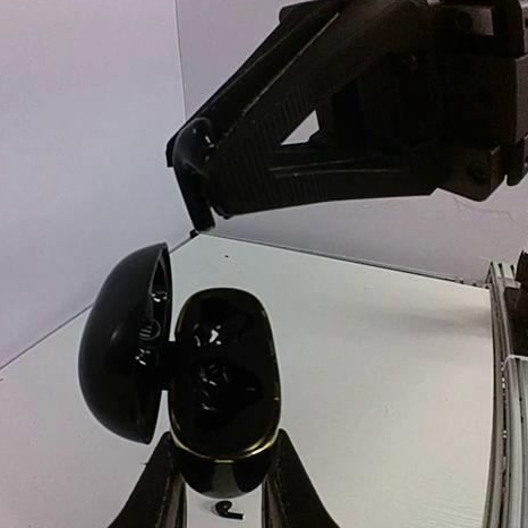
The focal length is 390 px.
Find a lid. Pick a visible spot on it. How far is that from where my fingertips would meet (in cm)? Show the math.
Where the fingertips would meet: pixel (224, 448), depth ≈ 9.3 cm
Lid: pixel (125, 343), depth ≈ 7.9 cm
Forward = object depth - fingertip depth = 7.9 - 9.3 = -1.4 cm
Right of the fingertips ≈ -2.1 cm
Down from the fingertips ≈ -3.3 cm
Distance = sqrt(forward^2 + right^2 + down^2) = sqrt((-1.4)^2 + (-2.1)^2 + (-3.3)^2) = 4.2 cm
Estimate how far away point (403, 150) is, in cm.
10.6
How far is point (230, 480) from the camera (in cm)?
7.3
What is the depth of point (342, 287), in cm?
71.9
